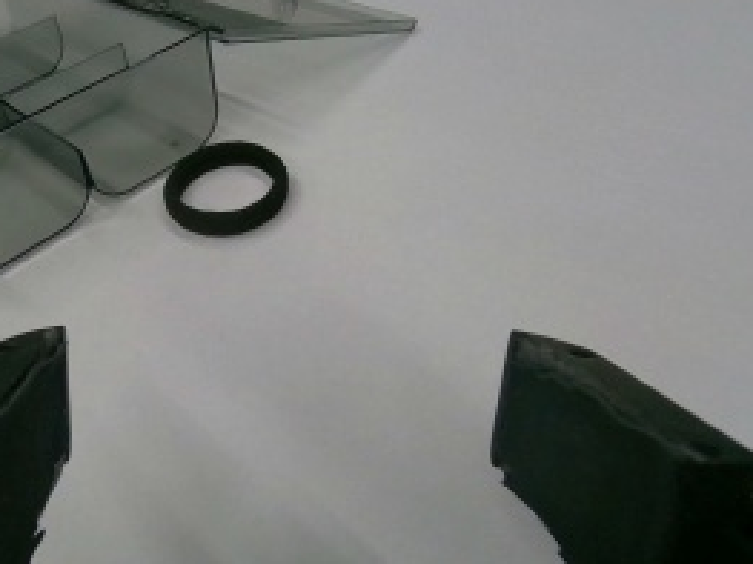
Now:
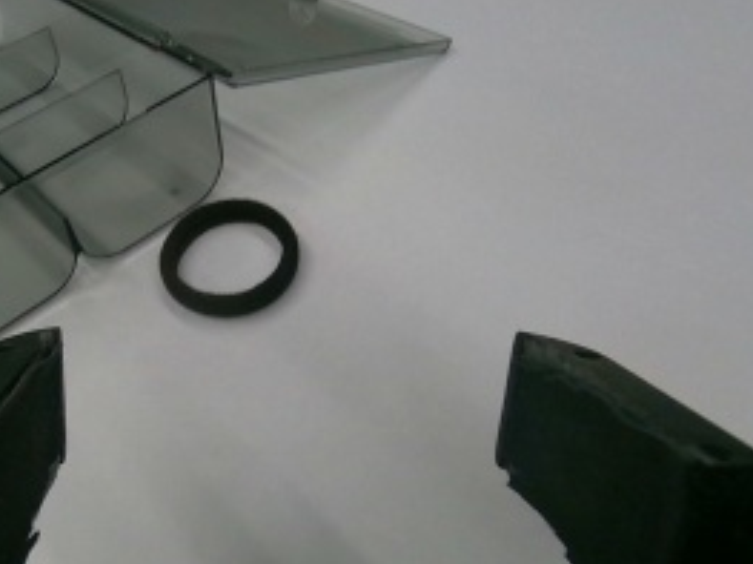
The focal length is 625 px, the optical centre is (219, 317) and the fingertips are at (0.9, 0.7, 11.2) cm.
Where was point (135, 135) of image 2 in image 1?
[137, 89]
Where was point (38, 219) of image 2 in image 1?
[50, 163]
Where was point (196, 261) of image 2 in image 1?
[196, 192]
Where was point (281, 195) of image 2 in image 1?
[270, 142]
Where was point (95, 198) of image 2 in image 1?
[103, 147]
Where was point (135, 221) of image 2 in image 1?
[139, 167]
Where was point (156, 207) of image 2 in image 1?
[157, 156]
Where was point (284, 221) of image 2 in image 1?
[275, 158]
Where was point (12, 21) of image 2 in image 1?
[20, 15]
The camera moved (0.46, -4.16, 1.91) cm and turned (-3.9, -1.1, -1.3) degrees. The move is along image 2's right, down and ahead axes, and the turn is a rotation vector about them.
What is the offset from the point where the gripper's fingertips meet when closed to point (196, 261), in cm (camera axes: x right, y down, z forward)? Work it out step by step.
Same point in image 1: (196, 192)
Lens distortion: small
Corrected for the turn = (196, 192) rotated by (3.9, 1.1, 1.3) degrees = (211, 147)
Shift in y = 147 - 261 = -114 px
Pixels from centre = 147 - 317 = -170 px
Depth = (focal length * move down - pixels from centre * move ahead) / shift = (625 * (-4.16) - (-170) * 1.91) / (-114) = (-2600 - (-324.7)) / (-114) = -2275.3 / (-114) = 20.0 cm
Right of the camera = (x - centre x) * depth / focal length = (196 - 219) * 20.0 / 625 = -0.7 cm
Down from the camera = (y - centre y) * depth / focal length = (261 - 317) * 20.0 / 625 = -1.8 cm
From the fingertips = (right, down, depth) - fingertips = (-0.7, -1.8, 20.0) - (0.9, 0.7, 11.2) = (-1.6, -2.5, 8.8) cm
Is that point where the fingertips would close? no
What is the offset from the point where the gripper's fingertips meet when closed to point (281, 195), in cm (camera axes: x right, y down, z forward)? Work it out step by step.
Same point in image 1: (270, 142)
Lens distortion: small
Corrected for the turn = (270, 142) rotated by (3.9, 1.1, 1.3) degrees = (288, 96)
Shift in y = 96 - 195 = -99 px
Pixels from centre = 96 - 317 = -221 px
Depth = (focal length * move down - pixels from centre * move ahead) / shift = (625 * (-4.16) - (-221) * 1.91) / (-99) = (-2600 - (-422.11)) / (-99) = -2177.89 / (-99) = 22.0 cm
Right of the camera = (x - centre x) * depth / focal length = (281 - 219) * 22.0 / 625 = 2.2 cm
Down from the camera = (y - centre y) * depth / focal length = (195 - 317) * 22.0 / 625 = -4.3 cm
From the fingertips = (right, down, depth) - fingertips = (2.2, -4.3, 22.0) - (0.9, 0.7, 11.2) = (1.3, -5.0, 10.8) cm
Is that point where the fingertips would close? no
